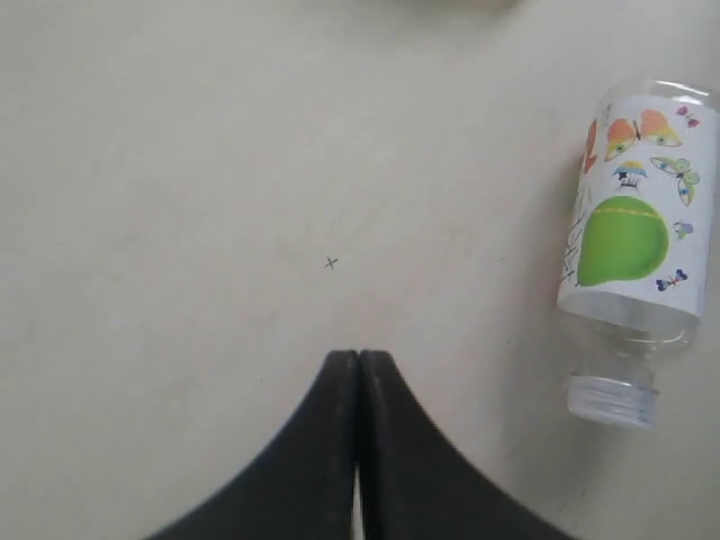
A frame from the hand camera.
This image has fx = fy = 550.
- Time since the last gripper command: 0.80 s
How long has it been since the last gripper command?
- It has been 0.80 s since the last gripper command.
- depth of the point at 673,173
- 27.9cm
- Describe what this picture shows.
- A dark gripper points over a pale surface with a small cross mark near the middle, and a clear bottle with a butterfly-patterned label lies on the right.
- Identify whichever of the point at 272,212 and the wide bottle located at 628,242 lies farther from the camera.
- the point at 272,212
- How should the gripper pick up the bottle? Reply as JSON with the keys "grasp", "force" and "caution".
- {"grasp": "close the jaws across the narrow width of the body", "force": "gentle", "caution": "it may roll if pushed from the side"}
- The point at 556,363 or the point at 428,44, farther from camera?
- the point at 428,44
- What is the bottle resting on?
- The bottle is lying on its side on a pale, flat surface.
